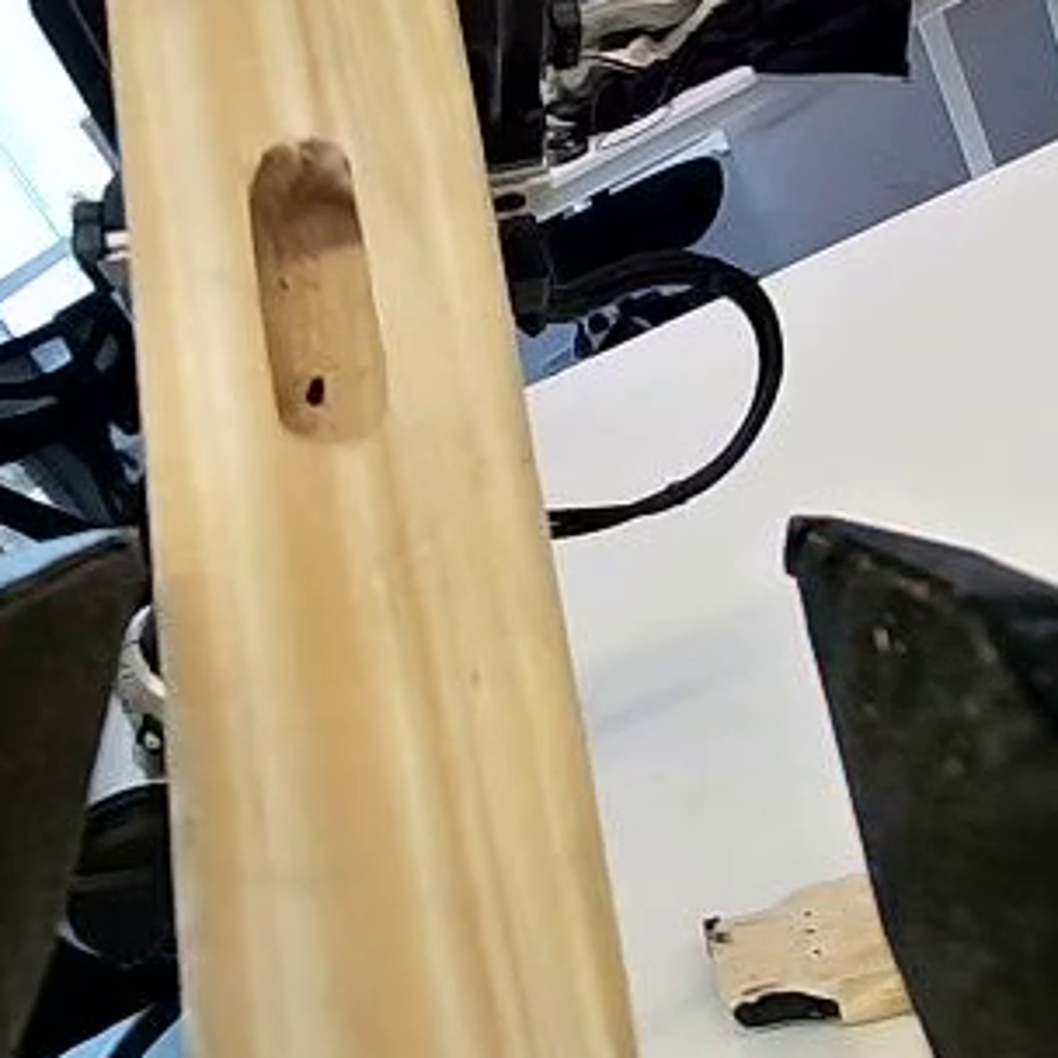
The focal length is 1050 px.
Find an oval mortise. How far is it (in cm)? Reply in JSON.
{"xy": [318, 280], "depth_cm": 11.0}
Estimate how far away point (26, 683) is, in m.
0.08
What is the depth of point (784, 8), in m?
1.23
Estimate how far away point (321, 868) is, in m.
0.09
